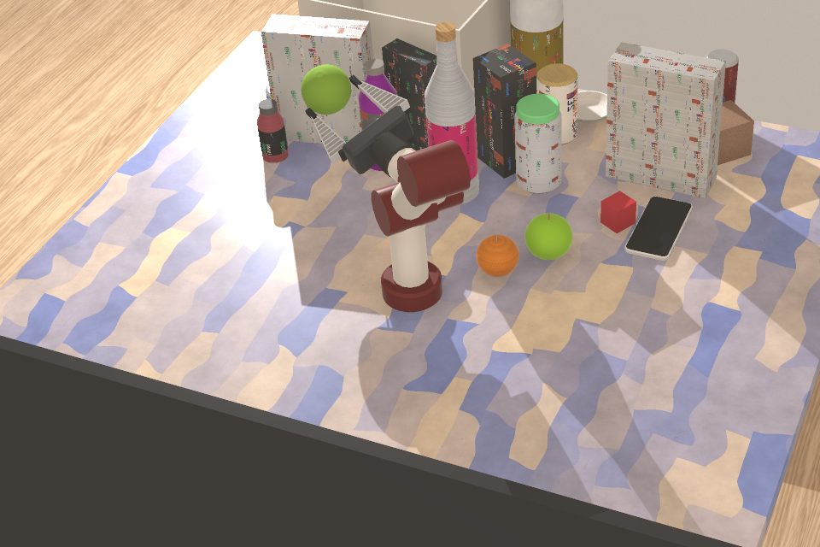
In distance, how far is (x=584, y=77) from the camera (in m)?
2.955

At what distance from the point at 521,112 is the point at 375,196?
327 mm

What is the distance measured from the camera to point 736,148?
232.6 centimetres

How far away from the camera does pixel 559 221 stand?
2147mm

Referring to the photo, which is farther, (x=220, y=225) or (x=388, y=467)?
(x=220, y=225)

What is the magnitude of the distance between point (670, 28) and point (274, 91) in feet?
2.765

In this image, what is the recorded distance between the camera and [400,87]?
2346 millimetres

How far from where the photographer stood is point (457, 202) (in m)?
2.070

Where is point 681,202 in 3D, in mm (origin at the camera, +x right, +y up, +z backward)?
(421, 111, -2253)

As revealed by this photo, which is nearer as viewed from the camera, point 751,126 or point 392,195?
point 392,195

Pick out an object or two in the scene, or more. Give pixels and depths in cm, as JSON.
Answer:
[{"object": "bowl", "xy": [591, 106], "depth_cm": 248.1}, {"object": "box", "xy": [499, 103], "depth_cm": 225.9}]

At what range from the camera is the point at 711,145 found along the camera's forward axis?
7.264 ft

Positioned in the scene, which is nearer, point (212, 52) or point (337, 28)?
point (337, 28)

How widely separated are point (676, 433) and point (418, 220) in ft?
1.497

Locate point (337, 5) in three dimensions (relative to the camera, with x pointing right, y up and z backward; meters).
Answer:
(-0.118, 0.438, -2.372)

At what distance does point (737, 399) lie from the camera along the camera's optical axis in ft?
6.338

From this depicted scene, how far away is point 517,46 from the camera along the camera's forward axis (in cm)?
242.5

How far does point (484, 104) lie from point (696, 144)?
0.338m
